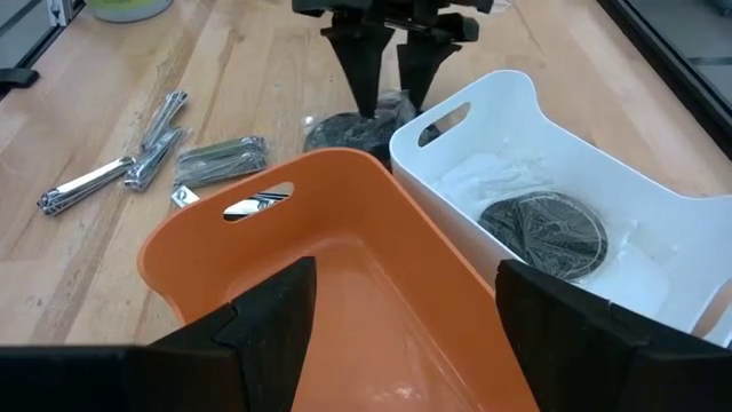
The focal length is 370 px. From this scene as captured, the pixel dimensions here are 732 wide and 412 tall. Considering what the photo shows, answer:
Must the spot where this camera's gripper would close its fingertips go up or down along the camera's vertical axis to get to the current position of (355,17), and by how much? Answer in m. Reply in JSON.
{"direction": "up", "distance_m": 0.153}

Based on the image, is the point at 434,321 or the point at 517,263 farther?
the point at 434,321

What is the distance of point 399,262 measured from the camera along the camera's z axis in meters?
0.24

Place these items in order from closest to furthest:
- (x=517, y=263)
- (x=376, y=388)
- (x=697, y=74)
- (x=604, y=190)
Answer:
1. (x=517, y=263)
2. (x=376, y=388)
3. (x=604, y=190)
4. (x=697, y=74)

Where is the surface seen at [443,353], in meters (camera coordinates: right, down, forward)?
(0.046, 0.092, 0.228)

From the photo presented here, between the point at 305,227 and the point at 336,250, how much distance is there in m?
0.03

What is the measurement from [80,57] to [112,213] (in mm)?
262

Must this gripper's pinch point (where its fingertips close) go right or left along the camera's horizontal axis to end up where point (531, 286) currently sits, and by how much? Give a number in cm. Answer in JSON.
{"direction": "right", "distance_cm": 2.7}

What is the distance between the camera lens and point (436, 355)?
0.23 m

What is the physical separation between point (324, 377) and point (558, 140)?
0.24 m

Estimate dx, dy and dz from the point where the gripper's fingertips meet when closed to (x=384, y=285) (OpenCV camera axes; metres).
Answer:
(0.001, 0.037, 0.149)

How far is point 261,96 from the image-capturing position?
0.39 m

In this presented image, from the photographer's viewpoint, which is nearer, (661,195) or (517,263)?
(517,263)

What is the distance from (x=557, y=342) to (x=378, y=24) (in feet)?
0.84

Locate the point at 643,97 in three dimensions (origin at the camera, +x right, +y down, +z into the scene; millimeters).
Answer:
(289, -113, 383)

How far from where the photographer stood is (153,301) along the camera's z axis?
25.3 centimetres

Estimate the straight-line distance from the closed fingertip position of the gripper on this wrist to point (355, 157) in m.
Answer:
0.14

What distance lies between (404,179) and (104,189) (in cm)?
26.3

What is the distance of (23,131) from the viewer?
1.169 feet

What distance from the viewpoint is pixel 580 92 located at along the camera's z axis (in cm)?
39.0

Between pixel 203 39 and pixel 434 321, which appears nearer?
pixel 434 321

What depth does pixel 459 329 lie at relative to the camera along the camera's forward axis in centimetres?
20.8

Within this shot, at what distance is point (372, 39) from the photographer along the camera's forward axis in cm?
27.7

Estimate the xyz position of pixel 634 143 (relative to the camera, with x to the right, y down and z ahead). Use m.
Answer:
(0.250, -0.058, 0.343)

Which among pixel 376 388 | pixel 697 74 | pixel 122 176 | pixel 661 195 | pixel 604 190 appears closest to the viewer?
pixel 376 388

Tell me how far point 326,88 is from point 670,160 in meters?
0.34

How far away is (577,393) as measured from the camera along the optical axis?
0.229 feet
